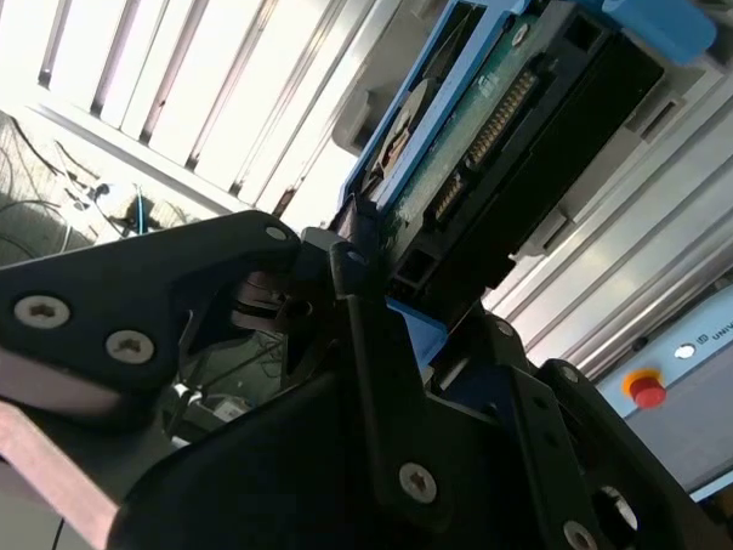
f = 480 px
**Question:** For this photo, is point 553,251 or the disk at pixel 495,124 closer to the camera? Use a full sentence.
**Answer:** Of point 553,251 and the disk at pixel 495,124, the camera is closer to the disk at pixel 495,124.

**Question:** Point 300,460 and the disk at pixel 495,124: distance, in cm? Tell me briefly.
**Answer:** Straight-line distance, point 300,460 to the disk at pixel 495,124: 8.1 cm.

**Question:** Compare the depth of point 246,406 and point 300,460. Which is farther? Use a full sentence.
**Answer:** Of the pair point 246,406 and point 300,460, the one farther out is point 246,406.

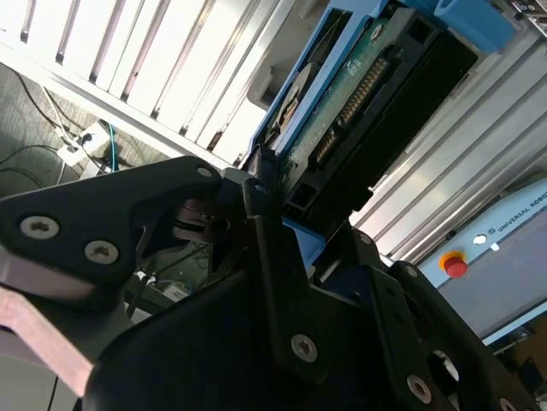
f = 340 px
**Question:** For this photo, is the disk at pixel 358,93 or point 47,251 closer to the camera? Use a full sentence.
**Answer:** Of the disk at pixel 358,93 and point 47,251, the camera is closer to point 47,251.

**Question:** The disk at pixel 358,93 and point 47,251: distance, in cm? Tell me briefly.
**Answer:** Straight-line distance, the disk at pixel 358,93 to point 47,251: 9.4 cm.

**Question:** Compare the depth of point 186,290 and point 89,360. Which is farther? Use a full sentence.
**Answer:** Of the pair point 186,290 and point 89,360, the one farther out is point 186,290.

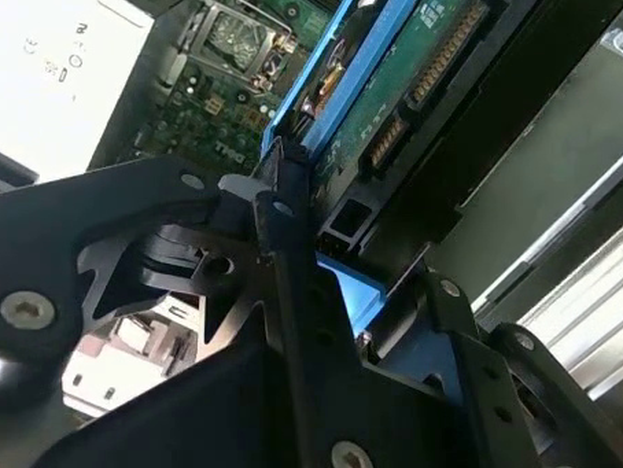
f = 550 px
**Question:** For this photo, is point 544,282 or point 463,402 closer to the camera? Use a full sentence.
**Answer:** Of point 544,282 and point 463,402, the camera is closer to point 463,402.

**Question:** Point 323,214 and point 463,402: distance, in cm? Tell me briefly.
**Answer:** Straight-line distance, point 323,214 to point 463,402: 5.3 cm.

**Question:** Compare the depth of point 268,253 and point 166,54. Which is farther? Use a full sentence.
**Answer:** Of the pair point 268,253 and point 166,54, the one farther out is point 166,54.

